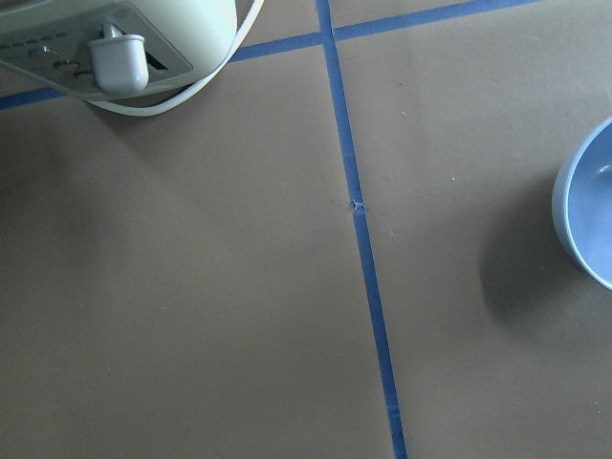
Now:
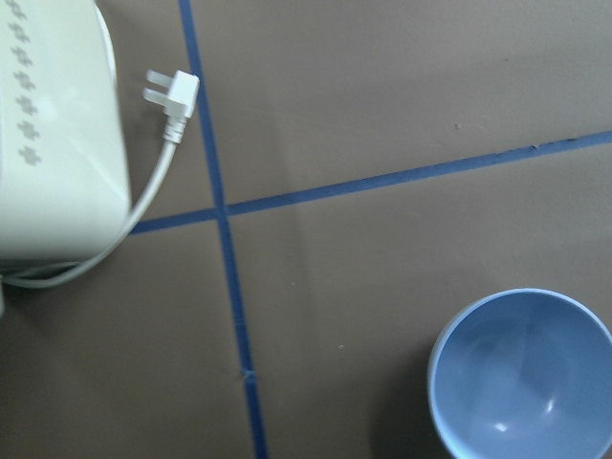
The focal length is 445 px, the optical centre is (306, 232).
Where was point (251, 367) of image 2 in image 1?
[361, 199]
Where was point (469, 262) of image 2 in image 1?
[593, 90]
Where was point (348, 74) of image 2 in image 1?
out of view
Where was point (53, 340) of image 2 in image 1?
[157, 172]
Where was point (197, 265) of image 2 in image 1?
[303, 93]
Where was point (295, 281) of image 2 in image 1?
[406, 110]
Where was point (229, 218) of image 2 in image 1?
[337, 43]
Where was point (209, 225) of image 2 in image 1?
[316, 50]
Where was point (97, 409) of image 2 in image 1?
[205, 240]
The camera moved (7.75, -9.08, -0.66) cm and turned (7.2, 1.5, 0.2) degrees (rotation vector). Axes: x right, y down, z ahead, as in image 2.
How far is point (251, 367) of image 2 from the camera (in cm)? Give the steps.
Match in image 1: (361, 199)
Lens distortion: small
Without the rotation = (361, 199) rotated by (-7.2, -1.5, -0.2) degrees = (349, 255)
Shift in y = 255 - 367 = -112 px
Pixels from centre = 255 - 232 = 23 px
Depth = (focal length · move down - pixels from centre · move ahead) / shift = (445 · (-9.08) - 23 · (-0.66)) / (-112) = (-4040.6 - (-15.18)) / (-112) = -4025.42 / (-112) = 35.9 cm
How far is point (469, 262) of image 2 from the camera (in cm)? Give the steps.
Match in image 1: (593, 90)
Lens distortion: small
Without the rotation = (593, 90) rotated by (-7.2, -1.5, -0.2) degrees = (568, 150)
Shift in y = 150 - 262 = -112 px
Pixels from centre = 150 - 232 = -82 px
Depth = (focal length · move down - pixels from centre · move ahead) / shift = (445 · (-9.08) - (-82) · (-0.66)) / (-112) = (-4040.6 - 54.12) / (-112) = -4094.72 / (-112) = 36.6 cm
